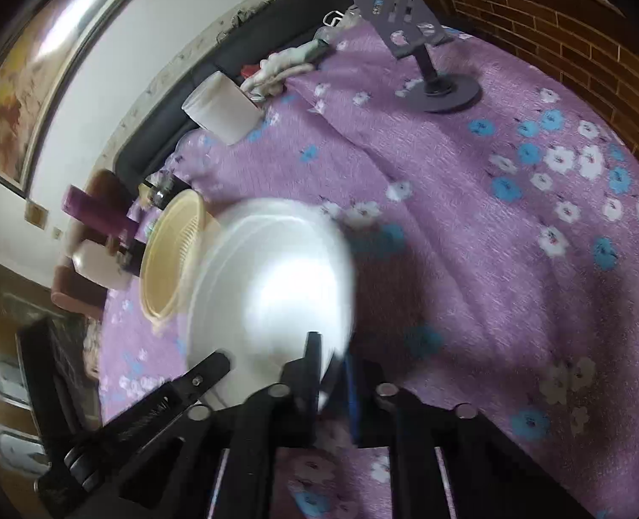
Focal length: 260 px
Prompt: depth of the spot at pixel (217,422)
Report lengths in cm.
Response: 6.6cm

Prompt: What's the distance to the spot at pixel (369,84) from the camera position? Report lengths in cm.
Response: 24.9cm

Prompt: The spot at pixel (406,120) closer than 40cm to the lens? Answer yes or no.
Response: Yes

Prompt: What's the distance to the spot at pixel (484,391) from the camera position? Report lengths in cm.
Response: 11.1cm

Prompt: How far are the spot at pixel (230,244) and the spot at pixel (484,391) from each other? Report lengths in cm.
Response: 19.8cm

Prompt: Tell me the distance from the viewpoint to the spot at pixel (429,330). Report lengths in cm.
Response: 14.3cm

